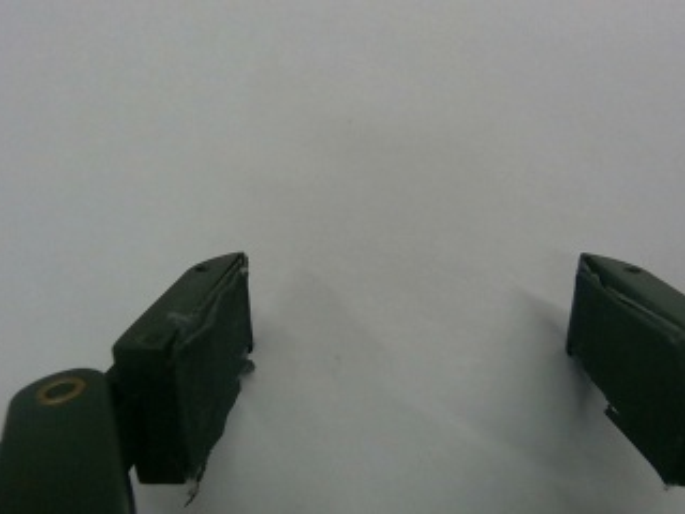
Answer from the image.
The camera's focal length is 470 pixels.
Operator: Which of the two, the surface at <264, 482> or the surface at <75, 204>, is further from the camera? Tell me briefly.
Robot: I think the surface at <75, 204>.
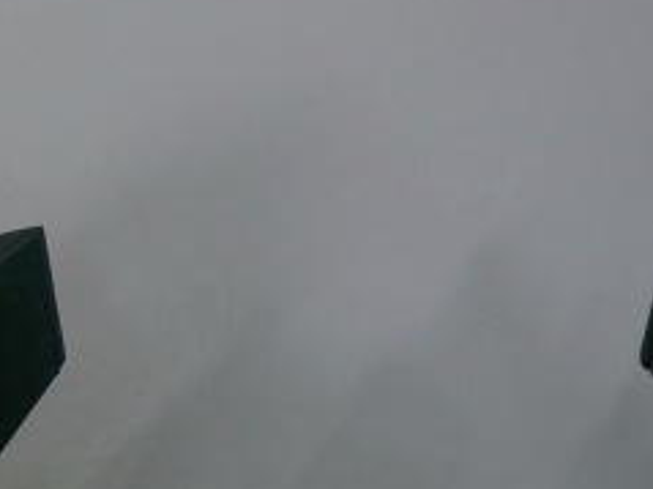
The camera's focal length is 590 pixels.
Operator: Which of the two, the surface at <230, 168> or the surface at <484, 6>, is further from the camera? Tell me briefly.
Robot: I think the surface at <484, 6>.
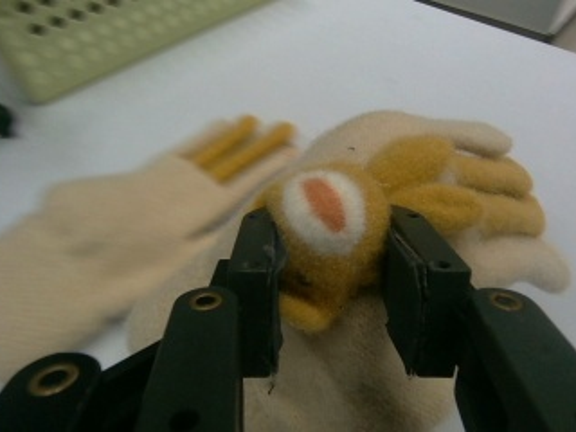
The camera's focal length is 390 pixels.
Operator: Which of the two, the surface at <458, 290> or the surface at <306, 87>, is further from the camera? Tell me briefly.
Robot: I think the surface at <306, 87>.
